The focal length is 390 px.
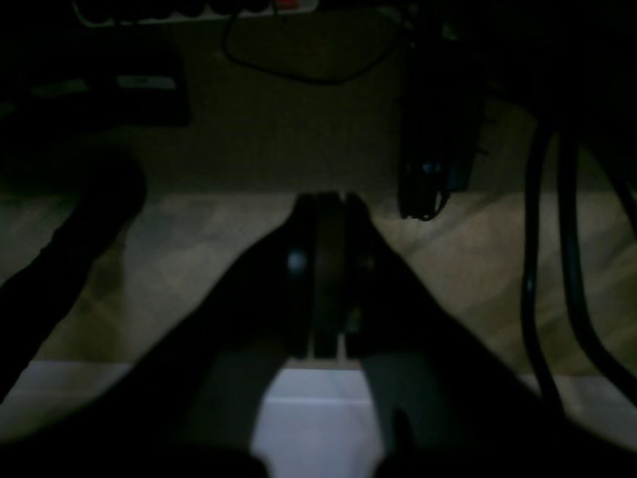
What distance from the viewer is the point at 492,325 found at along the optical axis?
37.20 inches

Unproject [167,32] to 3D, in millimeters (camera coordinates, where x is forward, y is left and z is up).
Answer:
(576, 221, 303)

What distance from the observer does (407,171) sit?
64.0cm

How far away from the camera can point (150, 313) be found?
3.223 feet

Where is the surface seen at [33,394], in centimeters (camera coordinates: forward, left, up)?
(108.8, 79.9, -43.7)

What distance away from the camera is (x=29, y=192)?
0.772 m

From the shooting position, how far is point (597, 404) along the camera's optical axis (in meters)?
1.050

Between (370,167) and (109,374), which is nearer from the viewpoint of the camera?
(370,167)

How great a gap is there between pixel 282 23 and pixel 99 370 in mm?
1069

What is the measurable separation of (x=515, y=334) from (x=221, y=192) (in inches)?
30.75

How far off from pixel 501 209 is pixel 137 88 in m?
0.667

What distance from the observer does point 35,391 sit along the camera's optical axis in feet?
3.581

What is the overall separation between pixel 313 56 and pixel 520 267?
0.609 metres

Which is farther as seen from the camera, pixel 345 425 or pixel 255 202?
pixel 345 425

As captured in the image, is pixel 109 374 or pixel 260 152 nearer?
pixel 260 152

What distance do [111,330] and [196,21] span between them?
2.701ft

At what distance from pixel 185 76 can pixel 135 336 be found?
727mm

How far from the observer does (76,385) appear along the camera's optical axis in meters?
1.104

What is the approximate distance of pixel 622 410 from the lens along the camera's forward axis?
1.030 metres

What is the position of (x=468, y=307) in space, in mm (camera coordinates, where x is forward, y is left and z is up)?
(909, -349, -160)

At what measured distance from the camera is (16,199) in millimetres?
786
